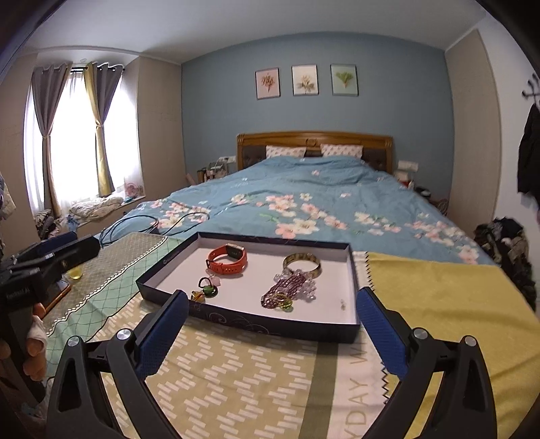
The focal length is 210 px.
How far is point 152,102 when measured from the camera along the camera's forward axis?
1932mm

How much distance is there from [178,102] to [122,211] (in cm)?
175.7

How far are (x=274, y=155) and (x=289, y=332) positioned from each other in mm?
2131

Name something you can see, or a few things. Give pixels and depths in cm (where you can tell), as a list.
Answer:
- dark blue tray (270,327): 20.5 cm
- orange smartwatch (227,260)
- gold bangle (301,262)

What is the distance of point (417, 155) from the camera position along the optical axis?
1800mm

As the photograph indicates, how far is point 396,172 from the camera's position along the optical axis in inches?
76.80

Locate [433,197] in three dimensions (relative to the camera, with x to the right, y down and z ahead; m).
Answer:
(1.949, -0.442, 1.899)

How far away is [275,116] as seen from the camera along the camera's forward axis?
216.4 centimetres

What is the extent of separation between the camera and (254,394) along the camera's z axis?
14.6 centimetres

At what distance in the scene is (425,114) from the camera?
1.560 m

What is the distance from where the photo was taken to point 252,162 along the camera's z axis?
7.745 ft

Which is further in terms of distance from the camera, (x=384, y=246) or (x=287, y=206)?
(x=287, y=206)

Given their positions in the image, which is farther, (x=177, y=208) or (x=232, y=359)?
(x=177, y=208)

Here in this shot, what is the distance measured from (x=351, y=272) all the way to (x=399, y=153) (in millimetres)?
2279

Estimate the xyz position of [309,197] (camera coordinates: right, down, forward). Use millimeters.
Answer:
(184, -175, 977)

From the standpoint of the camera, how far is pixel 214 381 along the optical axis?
0.156m

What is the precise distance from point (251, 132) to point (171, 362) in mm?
2569

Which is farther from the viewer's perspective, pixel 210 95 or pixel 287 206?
pixel 210 95
